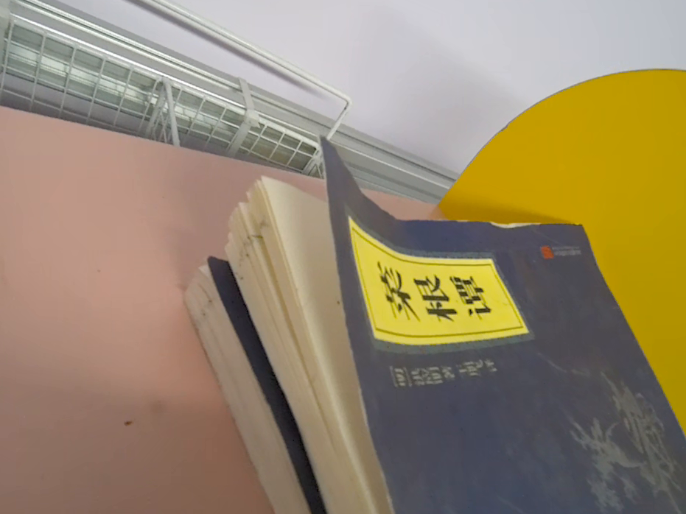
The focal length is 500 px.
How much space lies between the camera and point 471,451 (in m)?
0.12

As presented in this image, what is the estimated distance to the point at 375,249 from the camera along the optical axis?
5.71 inches

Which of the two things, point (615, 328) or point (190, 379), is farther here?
point (615, 328)

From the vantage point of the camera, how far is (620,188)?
23.4 centimetres

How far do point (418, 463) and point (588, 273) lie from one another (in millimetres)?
153

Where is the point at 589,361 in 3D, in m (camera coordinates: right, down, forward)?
(0.094, 0.038, 0.189)

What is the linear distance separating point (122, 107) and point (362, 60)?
0.15 m

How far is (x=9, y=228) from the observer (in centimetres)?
12.9

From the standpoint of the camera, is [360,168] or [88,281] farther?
[360,168]

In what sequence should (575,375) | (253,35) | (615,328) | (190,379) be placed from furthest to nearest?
(253,35)
(615,328)
(575,375)
(190,379)

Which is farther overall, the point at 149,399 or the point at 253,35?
the point at 253,35

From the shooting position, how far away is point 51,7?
253mm

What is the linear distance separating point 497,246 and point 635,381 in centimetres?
8.0

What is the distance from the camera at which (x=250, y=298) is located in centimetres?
13.2

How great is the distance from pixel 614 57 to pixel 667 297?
0.873 ft

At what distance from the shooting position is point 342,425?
0.11 m

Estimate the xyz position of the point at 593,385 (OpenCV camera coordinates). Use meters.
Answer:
(0.092, 0.045, 0.182)

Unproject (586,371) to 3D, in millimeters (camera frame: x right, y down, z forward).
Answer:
(90, 40, 184)

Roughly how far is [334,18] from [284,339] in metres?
0.25

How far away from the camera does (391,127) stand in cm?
38.6

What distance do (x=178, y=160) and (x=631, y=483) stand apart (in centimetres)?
19.4

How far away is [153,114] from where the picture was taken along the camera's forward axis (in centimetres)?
27.9

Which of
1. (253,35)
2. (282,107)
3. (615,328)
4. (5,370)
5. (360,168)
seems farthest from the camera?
(360,168)
